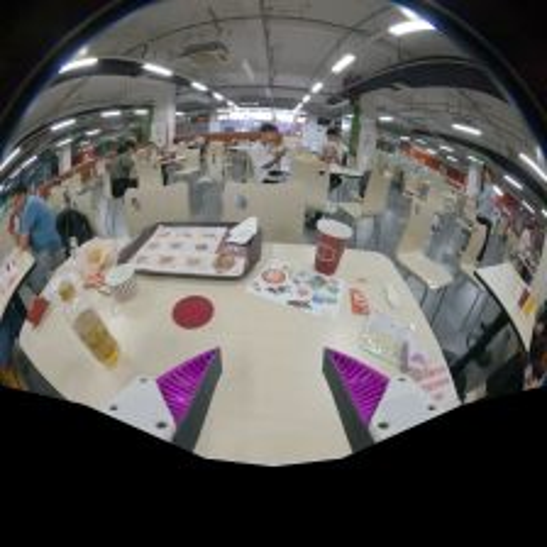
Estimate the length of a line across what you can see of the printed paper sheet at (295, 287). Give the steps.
Real size ≈ 21.0 cm
Edges: (256, 276), (341, 301)
Size in pixels = √((341 − 256)² + (301 − 276)²) = 89 px
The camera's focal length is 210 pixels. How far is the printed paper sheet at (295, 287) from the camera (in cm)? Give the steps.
Depth = focal length × real size ÷ size in pixels = 210 × 21.0 ÷ 89 = 49.6 cm
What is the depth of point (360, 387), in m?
0.09
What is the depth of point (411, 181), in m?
3.56
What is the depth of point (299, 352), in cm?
35.7
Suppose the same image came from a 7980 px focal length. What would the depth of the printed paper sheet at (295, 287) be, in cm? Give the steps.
Depth = focal length × real size ÷ size in pixels = 7980 × 21.0 ÷ 89 = 1882.9 cm
